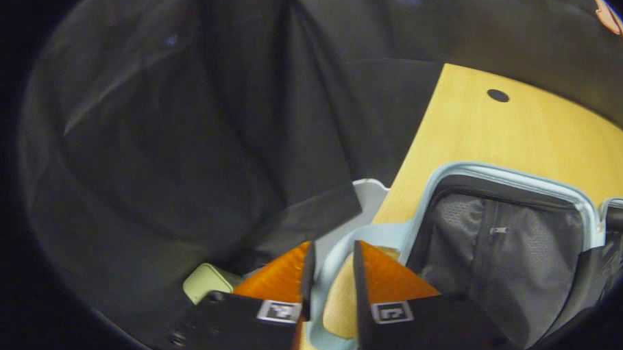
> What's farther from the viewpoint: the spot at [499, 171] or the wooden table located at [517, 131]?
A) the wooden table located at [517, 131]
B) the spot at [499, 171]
A
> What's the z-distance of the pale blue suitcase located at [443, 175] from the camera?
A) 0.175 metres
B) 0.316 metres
A
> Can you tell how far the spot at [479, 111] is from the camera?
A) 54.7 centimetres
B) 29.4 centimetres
B
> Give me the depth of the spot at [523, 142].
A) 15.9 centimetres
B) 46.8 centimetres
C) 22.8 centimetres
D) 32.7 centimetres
C
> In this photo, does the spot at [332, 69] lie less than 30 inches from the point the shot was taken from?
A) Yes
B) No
A
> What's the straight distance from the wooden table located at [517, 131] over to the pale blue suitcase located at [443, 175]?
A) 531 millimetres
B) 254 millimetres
B
